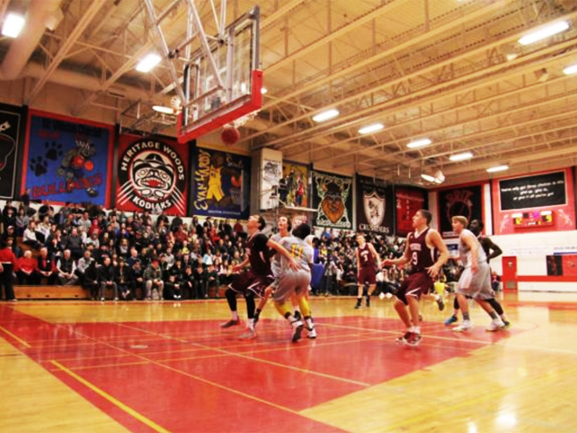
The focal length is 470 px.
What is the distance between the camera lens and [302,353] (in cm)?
489

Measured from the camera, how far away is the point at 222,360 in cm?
437

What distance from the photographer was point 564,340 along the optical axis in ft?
20.2

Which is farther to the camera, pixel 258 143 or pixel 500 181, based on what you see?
pixel 500 181

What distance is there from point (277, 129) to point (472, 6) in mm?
11365

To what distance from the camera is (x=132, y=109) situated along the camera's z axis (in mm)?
18715

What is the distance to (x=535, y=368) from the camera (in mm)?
4275

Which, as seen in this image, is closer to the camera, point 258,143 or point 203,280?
point 203,280

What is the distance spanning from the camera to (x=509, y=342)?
5.93 m

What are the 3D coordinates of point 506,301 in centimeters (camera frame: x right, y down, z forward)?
(736, 288, 1608)

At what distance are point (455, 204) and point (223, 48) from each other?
2514 cm

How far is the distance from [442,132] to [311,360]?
2123cm

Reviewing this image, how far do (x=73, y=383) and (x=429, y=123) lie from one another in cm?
2237

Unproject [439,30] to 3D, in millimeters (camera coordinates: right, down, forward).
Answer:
(3817, -4705, 12014)

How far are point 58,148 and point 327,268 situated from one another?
1141 centimetres

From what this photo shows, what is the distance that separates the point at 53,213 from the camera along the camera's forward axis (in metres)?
16.6

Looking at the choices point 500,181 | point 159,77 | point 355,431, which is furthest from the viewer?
point 500,181

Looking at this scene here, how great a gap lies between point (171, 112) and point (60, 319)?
31.3ft

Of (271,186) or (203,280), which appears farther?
(271,186)

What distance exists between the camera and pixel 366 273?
11473 mm

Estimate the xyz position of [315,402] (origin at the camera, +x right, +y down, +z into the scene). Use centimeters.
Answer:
(17, 119, 302)

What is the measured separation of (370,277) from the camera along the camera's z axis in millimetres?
11451

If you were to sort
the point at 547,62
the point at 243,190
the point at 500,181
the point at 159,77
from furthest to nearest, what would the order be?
1. the point at 500,181
2. the point at 243,190
3. the point at 159,77
4. the point at 547,62
